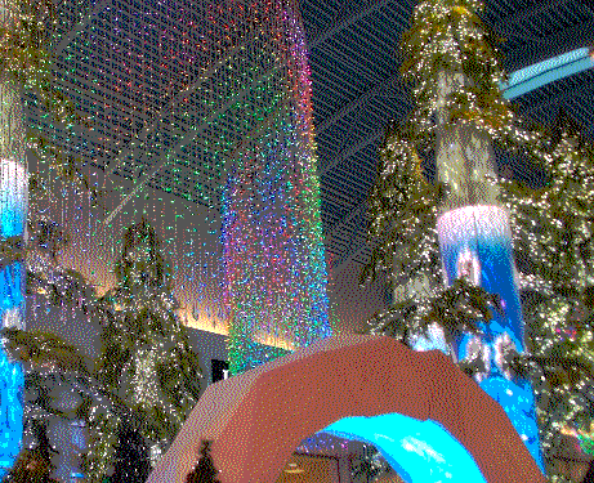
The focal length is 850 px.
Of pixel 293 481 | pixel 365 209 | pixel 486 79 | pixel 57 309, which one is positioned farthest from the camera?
pixel 365 209

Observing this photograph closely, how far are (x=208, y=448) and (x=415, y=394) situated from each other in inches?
54.3

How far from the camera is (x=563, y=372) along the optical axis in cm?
838

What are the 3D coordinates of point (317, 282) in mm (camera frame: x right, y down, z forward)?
(195, 397, 8165)

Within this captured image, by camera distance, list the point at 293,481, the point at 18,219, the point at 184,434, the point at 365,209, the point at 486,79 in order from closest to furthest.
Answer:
1. the point at 184,434
2. the point at 18,219
3. the point at 486,79
4. the point at 293,481
5. the point at 365,209

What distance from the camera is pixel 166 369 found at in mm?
7778

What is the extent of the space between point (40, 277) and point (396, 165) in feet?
14.6

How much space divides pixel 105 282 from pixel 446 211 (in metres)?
4.04

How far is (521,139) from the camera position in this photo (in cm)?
913

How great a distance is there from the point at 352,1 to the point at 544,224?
5.60m

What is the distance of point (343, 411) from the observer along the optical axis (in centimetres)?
404

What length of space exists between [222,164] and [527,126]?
3831mm

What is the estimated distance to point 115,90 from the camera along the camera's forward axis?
24.0 feet

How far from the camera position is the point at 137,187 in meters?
9.38

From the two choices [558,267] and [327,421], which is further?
[558,267]

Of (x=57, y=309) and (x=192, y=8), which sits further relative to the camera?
(x=57, y=309)

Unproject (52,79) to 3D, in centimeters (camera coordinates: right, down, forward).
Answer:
(-206, -137, 709)

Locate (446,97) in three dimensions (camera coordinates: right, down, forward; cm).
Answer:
(155, -150, 904)

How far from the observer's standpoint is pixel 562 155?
994 centimetres

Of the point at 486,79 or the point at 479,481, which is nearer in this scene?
the point at 479,481

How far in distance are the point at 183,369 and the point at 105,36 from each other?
10.2ft

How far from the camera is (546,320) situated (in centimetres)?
937

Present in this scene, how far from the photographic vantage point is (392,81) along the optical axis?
49.5ft
